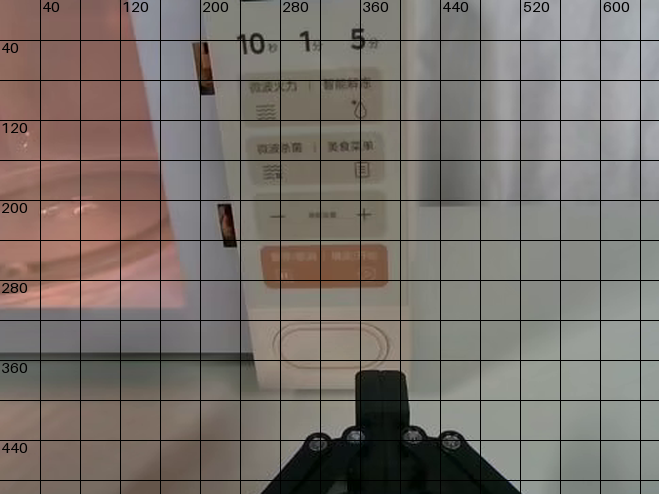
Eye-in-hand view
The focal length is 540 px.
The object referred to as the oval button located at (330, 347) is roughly 5.7 cm long.
